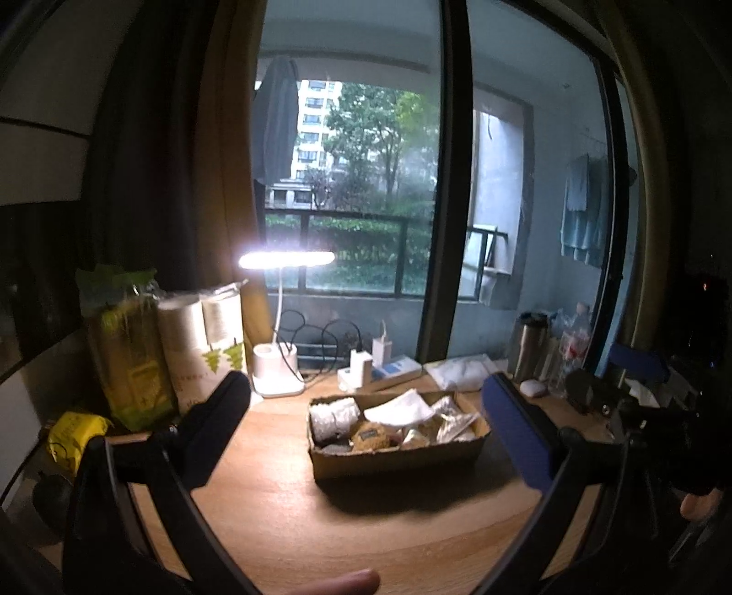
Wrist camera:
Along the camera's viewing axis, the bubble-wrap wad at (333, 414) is 37.3 cm out.
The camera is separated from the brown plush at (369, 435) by 35.3 cm.
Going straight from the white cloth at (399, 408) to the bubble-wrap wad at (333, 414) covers 11.2 cm.
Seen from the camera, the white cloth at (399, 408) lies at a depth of 42.1 cm.
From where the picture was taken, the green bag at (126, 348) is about 29.6 cm away.
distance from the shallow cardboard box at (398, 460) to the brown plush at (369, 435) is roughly 5.4 cm
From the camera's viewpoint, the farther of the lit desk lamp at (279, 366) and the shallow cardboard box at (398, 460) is the lit desk lamp.
